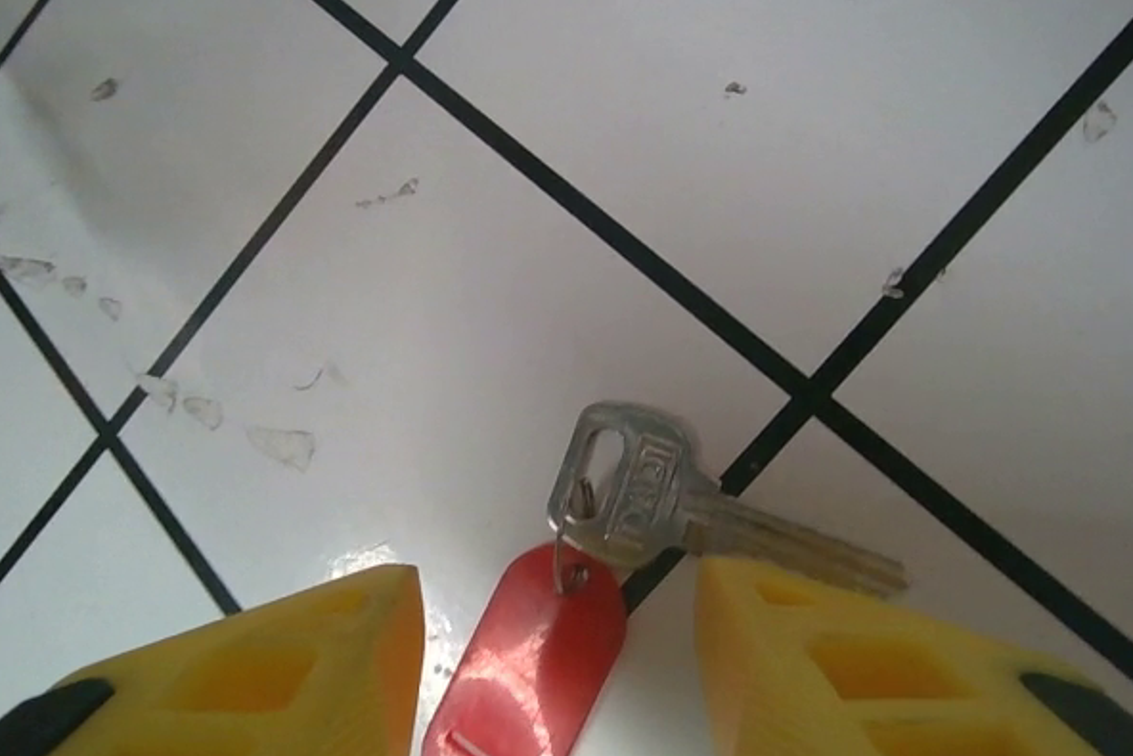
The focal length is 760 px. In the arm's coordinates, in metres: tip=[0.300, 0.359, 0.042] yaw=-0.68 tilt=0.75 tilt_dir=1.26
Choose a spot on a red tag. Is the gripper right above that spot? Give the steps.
Red tag: at (533, 659)
Where the gripper would land: (613, 577)
Offset right in the picture ~ -0.012 m
Offset up in the picture ~ -0.012 m
Picture right, in the arm's axes = (cos(yaw), sin(yaw)) = (cos(-0.68), sin(-0.68)) = (0.778, -0.629)
Picture up, in the arm's axes = (-sin(yaw), cos(yaw)) = (0.629, 0.778)
Move = offset right * picture right + offset up * picture up = -0.012 * (0.778, -0.629) + (-0.012) * (0.629, 0.778) = (-0.017, -0.002) m
Target = tip + move = (0.300, 0.359) + (-0.017, -0.002) = (0.283, 0.357) m
Distance to move = sqrt((-0.017)**2 + (-0.002)**2) = 0.017 m
Lined up (within 0.02 m)? 0.017 < 0.02, so yes
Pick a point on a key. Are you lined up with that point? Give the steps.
Key: at (632, 487)
Where the gripper would land: (613, 577)
Offset right in the picture ~ 0.004 m
Offset up in the picture ~ 0.014 m
Picture right, in the arm's axes = (cos(yaw), sin(yaw)) = (cos(-0.68), sin(-0.68)) = (0.778, -0.629)
Picture up, in the arm's axes = (-sin(yaw), cos(yaw)) = (0.629, 0.778)
Move = offset right * picture right + offset up * picture up = 0.004 * (0.778, -0.629) + 0.014 * (0.629, 0.778) = (0.012, 0.008) m
Target = tip + move = (0.300, 0.359) + (0.012, 0.008) = (0.312, 0.367) m
Distance to move = sqrt(0.012**2 + 0.008**2) = 0.014 m
Lined up (within 0.02 m)? 0.014 < 0.02, so yes
